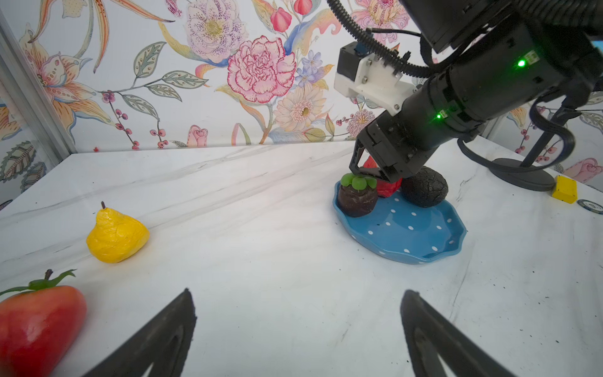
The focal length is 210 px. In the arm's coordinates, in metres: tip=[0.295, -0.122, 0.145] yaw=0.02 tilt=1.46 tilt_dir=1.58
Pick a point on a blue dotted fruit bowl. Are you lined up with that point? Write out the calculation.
Blue dotted fruit bowl: at (424, 235)
Where the gripper would land if lowered vertically: below the image
Error right in the image ~ 0.192 m
Error up in the image ~ 0.165 m
Image right, in the arm's axes = (cos(yaw), sin(yaw)) = (cos(0.02), sin(0.02)) = (1.000, 0.020)
Image up, in the arm's axes = (-sin(yaw), cos(yaw)) = (-0.020, 1.000)
Move = error right * image right + error up * image up = 0.192 * (1.000, 0.020) + 0.165 * (-0.020, 1.000) = (0.189, 0.169) m
New position = tip + move = (0.295, -0.122) + (0.189, 0.169) = (0.484, 0.047) m
Length of the move = sqrt(0.189**2 + 0.169**2) = 0.254 m
Lined up (within 0.02 m)? 0.254 >= 0.02, so no
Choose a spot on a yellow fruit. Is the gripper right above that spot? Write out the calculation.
Yellow fruit: at (116, 236)
Where the gripper would land if lowered vertically: below the image
Error right in the image ~ -0.196 m
Error up in the image ~ 0.115 m
Image right, in the arm's axes = (cos(yaw), sin(yaw)) = (cos(0.02), sin(0.02)) = (1.000, 0.020)
Image up, in the arm's axes = (-sin(yaw), cos(yaw)) = (-0.020, 1.000)
Move = error right * image right + error up * image up = -0.196 * (1.000, 0.020) + 0.115 * (-0.020, 1.000) = (-0.198, 0.111) m
New position = tip + move = (0.295, -0.122) + (-0.198, 0.111) = (0.097, -0.011) m
Length of the move = sqrt((-0.198)**2 + 0.111**2) = 0.227 m
Lined up (within 0.02 m)? 0.227 >= 0.02, so no
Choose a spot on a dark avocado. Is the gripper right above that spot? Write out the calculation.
Dark avocado: at (424, 187)
Where the gripper would land if lowered vertically: below the image
Error right in the image ~ 0.201 m
Error up in the image ~ 0.217 m
Image right, in the arm's axes = (cos(yaw), sin(yaw)) = (cos(0.02), sin(0.02)) = (1.000, 0.020)
Image up, in the arm's axes = (-sin(yaw), cos(yaw)) = (-0.020, 1.000)
Move = error right * image right + error up * image up = 0.201 * (1.000, 0.020) + 0.217 * (-0.020, 1.000) = (0.197, 0.221) m
New position = tip + move = (0.295, -0.122) + (0.197, 0.221) = (0.492, 0.099) m
Length of the move = sqrt(0.197**2 + 0.221**2) = 0.296 m
Lined up (within 0.02 m)? 0.296 >= 0.02, so no
